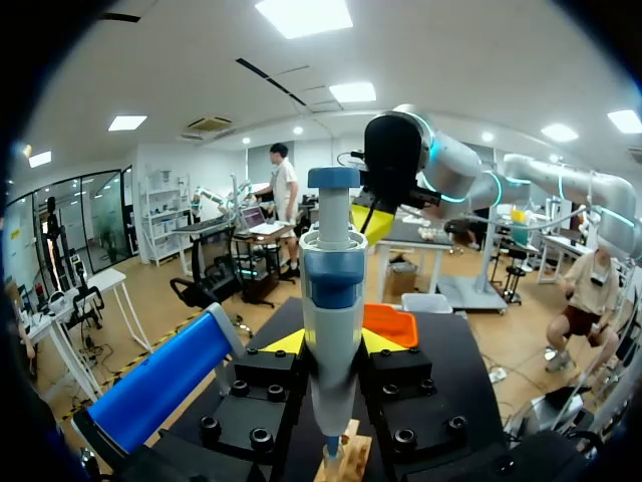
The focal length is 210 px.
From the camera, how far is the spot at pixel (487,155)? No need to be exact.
approximately 4.0m
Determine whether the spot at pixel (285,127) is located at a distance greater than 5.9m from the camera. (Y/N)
N
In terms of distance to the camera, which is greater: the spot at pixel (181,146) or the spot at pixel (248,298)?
the spot at pixel (181,146)
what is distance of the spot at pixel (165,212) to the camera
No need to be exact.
approximately 3.4m
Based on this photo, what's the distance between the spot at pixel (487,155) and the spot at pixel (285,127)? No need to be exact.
approximately 5.0m
